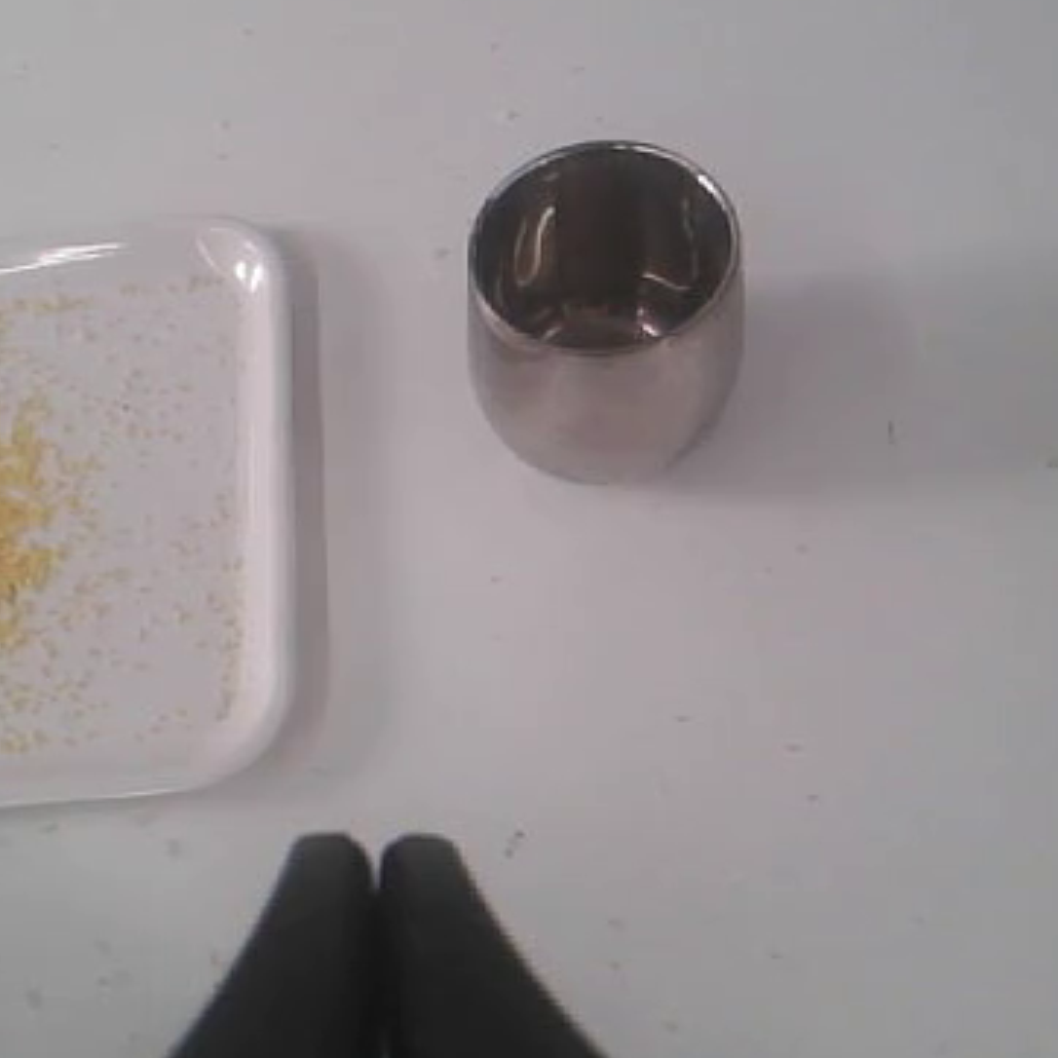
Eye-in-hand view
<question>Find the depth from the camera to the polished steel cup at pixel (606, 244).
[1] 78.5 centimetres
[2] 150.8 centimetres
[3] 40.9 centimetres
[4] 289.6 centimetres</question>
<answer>3</answer>
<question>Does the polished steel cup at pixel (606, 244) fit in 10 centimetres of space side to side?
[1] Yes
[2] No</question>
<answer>1</answer>
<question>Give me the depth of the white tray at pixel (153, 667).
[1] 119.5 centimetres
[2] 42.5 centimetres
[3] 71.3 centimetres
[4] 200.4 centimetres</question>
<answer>2</answer>
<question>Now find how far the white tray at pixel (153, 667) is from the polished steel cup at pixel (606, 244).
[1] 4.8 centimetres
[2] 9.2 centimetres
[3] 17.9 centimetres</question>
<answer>3</answer>
